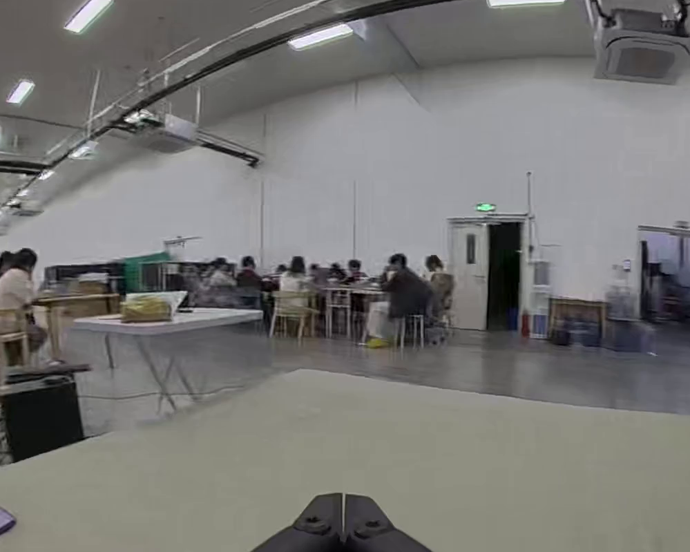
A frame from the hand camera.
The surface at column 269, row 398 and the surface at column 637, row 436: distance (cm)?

107.7 centimeters

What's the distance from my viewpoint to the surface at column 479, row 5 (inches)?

208.1 inches

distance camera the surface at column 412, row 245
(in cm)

764.7 centimeters

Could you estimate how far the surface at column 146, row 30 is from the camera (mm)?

5483 millimeters

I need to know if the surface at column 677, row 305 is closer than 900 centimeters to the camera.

Yes

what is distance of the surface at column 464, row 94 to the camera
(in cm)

717.3 centimeters

